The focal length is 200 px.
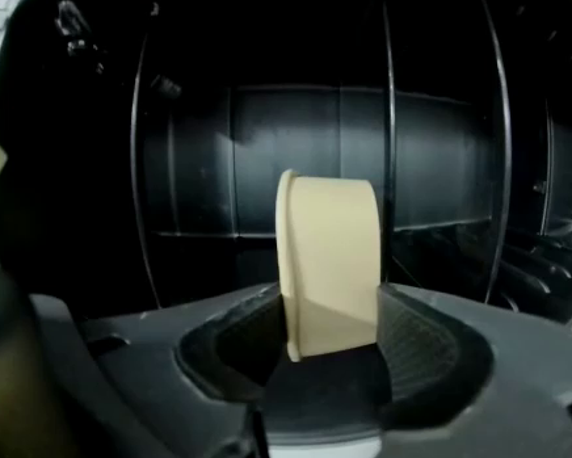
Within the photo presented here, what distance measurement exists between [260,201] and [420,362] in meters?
0.34

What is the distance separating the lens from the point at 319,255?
0.10 metres

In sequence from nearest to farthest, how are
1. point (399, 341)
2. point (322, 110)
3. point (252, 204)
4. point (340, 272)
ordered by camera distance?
point (399, 341), point (340, 272), point (322, 110), point (252, 204)

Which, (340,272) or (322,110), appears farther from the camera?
(322,110)

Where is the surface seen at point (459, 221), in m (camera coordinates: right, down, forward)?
(0.349, -0.002, 0.308)

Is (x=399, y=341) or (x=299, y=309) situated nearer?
(x=399, y=341)

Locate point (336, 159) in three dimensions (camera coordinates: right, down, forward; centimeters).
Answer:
(8.6, -12.0, 32.0)

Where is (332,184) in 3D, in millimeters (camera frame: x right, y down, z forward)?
(25, -24, 103)

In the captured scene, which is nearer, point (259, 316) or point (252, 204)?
point (259, 316)

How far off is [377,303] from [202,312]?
3.16 inches

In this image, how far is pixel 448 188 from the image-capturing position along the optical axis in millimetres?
293

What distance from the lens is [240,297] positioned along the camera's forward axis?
8.8cm

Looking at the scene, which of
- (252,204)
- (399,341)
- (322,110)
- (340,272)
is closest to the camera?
(399,341)

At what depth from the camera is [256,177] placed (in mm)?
351

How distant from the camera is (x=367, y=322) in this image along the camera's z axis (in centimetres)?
9.7

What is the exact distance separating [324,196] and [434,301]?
0.232ft

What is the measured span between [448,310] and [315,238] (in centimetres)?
6.5

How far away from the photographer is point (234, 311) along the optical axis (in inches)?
3.00

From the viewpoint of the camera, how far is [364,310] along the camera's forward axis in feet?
0.31

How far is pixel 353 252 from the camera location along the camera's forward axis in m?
0.10

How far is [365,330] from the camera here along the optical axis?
0.10m

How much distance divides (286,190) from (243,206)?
0.28 metres

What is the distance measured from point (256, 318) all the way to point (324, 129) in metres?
0.31
